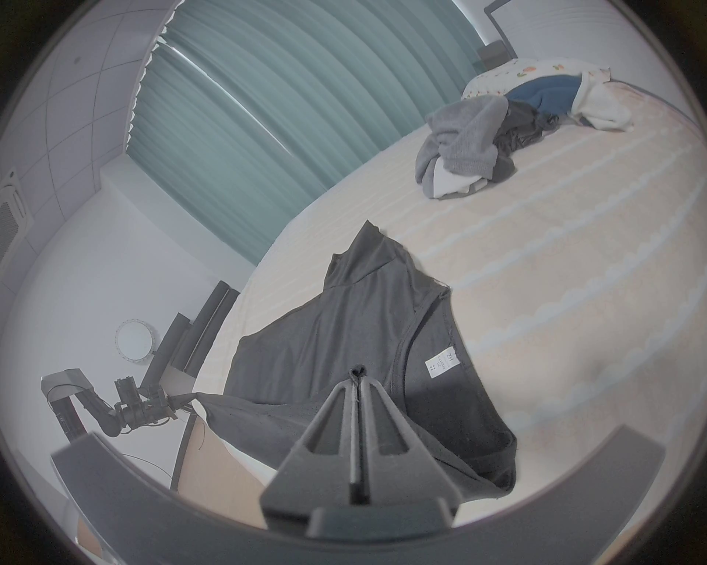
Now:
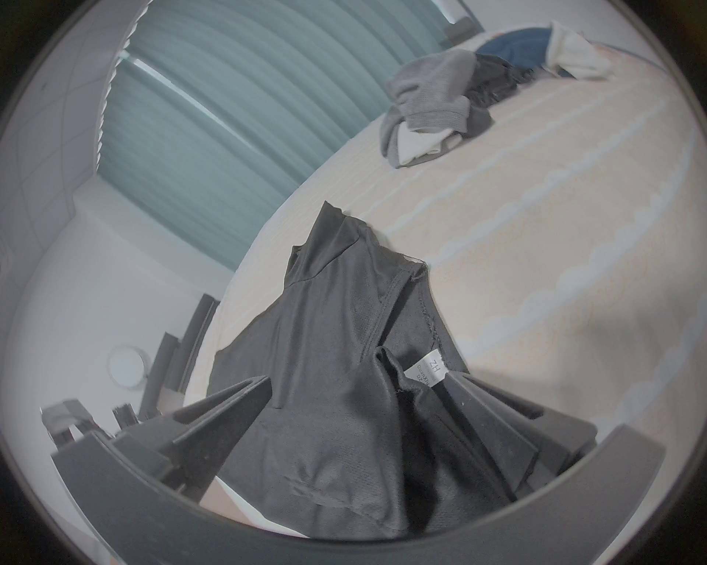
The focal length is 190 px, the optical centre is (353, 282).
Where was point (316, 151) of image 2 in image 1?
[345, 158]
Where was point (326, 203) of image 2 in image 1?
[367, 221]
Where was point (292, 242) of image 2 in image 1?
[330, 249]
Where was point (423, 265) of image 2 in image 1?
[448, 288]
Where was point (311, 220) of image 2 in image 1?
[346, 230]
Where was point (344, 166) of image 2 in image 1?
[377, 182]
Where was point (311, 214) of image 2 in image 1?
[346, 224]
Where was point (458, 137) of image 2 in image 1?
[485, 181]
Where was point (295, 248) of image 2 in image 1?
[335, 256]
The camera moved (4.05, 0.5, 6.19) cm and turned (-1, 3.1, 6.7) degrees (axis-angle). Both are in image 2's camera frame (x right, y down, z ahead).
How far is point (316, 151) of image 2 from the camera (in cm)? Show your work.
Match in image 1: (345, 158)
Lens distortion: too large to triangulate
Estimated depth ≈ 124.8 cm
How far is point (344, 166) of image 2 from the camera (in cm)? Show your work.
Match in image 1: (377, 182)
Lens distortion: too large to triangulate
Estimated depth ≈ 59.6 cm
